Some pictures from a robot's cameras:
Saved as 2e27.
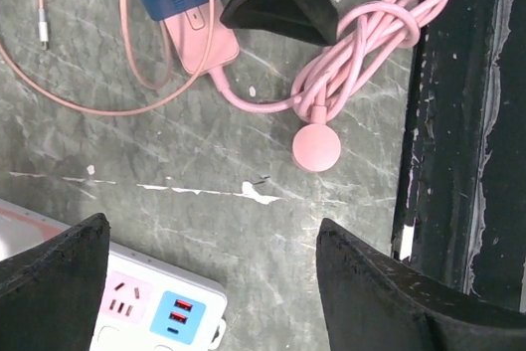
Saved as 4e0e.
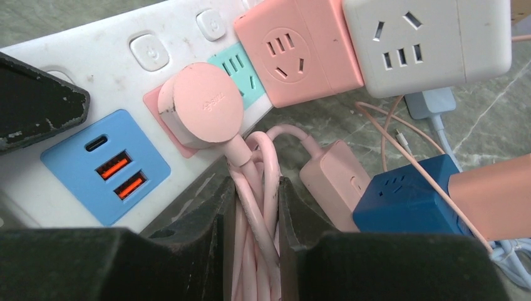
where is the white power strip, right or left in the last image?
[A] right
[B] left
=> B
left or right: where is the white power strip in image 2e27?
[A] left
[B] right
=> A
